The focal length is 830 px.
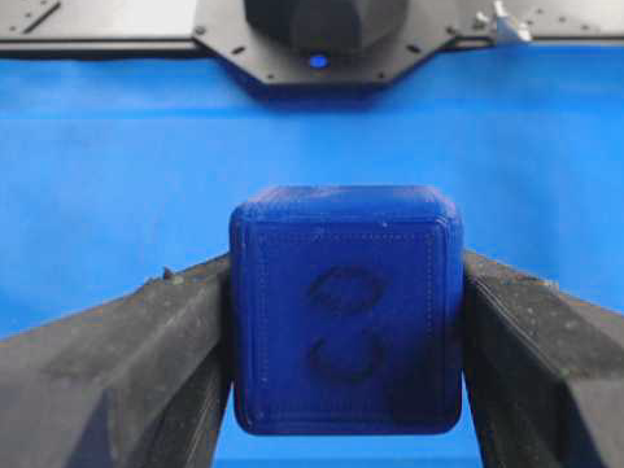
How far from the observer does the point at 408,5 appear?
2.011ft

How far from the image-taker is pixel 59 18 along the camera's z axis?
2.217ft

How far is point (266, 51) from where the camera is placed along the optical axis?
0.596m

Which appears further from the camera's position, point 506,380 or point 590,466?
point 506,380

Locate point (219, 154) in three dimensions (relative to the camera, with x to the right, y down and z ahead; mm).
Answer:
(-63, -54, 568)

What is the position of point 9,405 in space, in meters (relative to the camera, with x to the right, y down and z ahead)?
(-0.033, 0.019, 0.092)

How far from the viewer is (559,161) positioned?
1.833 feet

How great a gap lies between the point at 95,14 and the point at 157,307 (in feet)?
1.993

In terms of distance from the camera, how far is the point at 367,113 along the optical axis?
0.588m

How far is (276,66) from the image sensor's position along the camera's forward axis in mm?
587

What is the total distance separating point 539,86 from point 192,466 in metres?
0.522

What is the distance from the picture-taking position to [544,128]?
57.8 centimetres

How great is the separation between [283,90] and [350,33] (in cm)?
6.2

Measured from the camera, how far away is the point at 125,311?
0.396ft

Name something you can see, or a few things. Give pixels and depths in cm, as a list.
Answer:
- block (345, 310): 12.3 cm

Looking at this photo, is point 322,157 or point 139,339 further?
point 322,157

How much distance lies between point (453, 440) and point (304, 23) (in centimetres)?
30.6

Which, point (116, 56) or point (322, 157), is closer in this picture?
point (322, 157)
